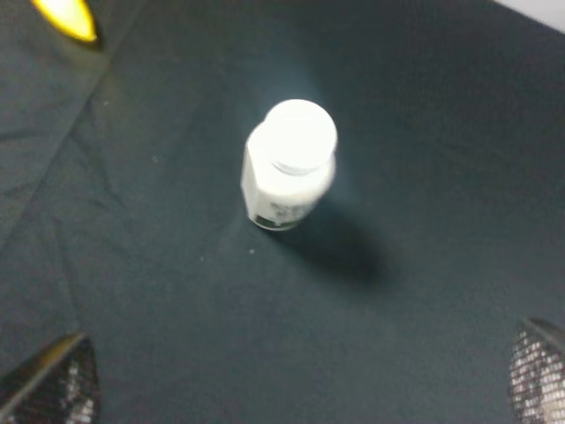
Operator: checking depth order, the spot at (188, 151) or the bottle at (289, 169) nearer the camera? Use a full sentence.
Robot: Of the spot at (188, 151) and the bottle at (289, 169), nearest the camera position is the bottle at (289, 169).
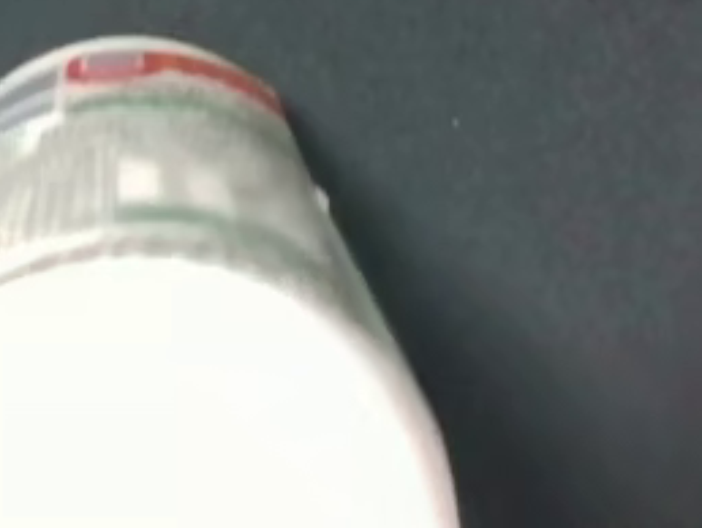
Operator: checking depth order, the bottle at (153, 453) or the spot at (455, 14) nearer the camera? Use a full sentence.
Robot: Of the bottle at (153, 453) and the spot at (455, 14), nearest the camera position is the bottle at (153, 453).
